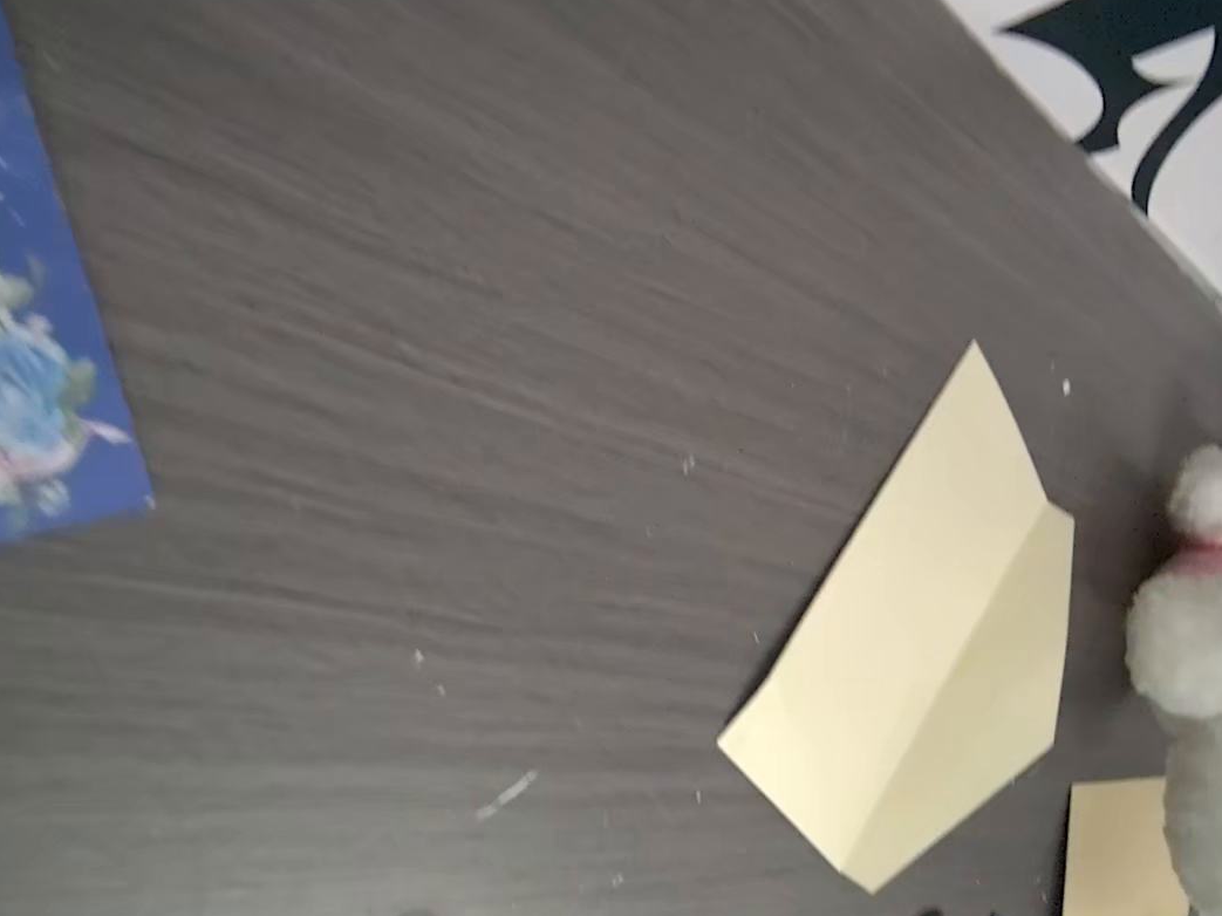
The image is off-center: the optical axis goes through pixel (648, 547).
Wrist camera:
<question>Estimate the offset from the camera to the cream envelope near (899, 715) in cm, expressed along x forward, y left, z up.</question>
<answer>[37.4, -10.8, -8.3]</answer>
